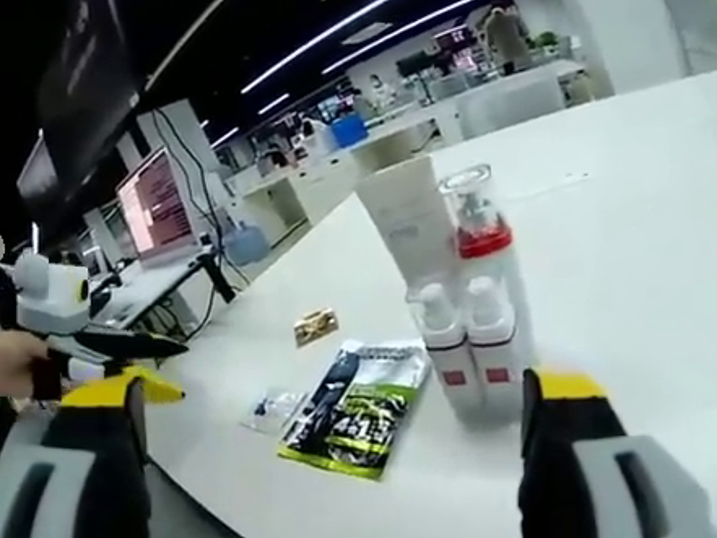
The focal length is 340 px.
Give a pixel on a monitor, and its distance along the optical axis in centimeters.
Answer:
(156, 203), 65.7 centimeters

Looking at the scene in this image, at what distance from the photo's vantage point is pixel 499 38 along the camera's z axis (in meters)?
2.898

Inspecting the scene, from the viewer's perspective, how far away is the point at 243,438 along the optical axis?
31.9cm

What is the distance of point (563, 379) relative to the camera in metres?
0.094

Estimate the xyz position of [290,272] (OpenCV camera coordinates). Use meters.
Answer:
(-0.145, 0.008, 0.720)

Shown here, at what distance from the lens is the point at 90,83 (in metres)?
0.432

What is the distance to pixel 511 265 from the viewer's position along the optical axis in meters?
0.207

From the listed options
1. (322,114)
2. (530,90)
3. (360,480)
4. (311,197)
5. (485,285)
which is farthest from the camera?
(322,114)

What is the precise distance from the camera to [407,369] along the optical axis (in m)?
0.320

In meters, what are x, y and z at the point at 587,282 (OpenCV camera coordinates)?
(0.231, 0.021, 0.288)

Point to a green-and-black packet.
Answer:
[360,405]

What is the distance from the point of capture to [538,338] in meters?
0.270

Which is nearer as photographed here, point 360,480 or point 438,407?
point 360,480

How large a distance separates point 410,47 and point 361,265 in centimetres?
515.2

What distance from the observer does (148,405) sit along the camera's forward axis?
447 millimetres

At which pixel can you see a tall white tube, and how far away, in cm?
(408, 221), 23.3 cm

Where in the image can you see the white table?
(691,212)

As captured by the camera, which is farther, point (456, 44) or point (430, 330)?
point (456, 44)

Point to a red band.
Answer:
[483, 241]

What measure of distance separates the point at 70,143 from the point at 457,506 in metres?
0.958

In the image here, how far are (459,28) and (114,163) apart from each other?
5.342 metres

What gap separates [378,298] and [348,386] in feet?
0.528
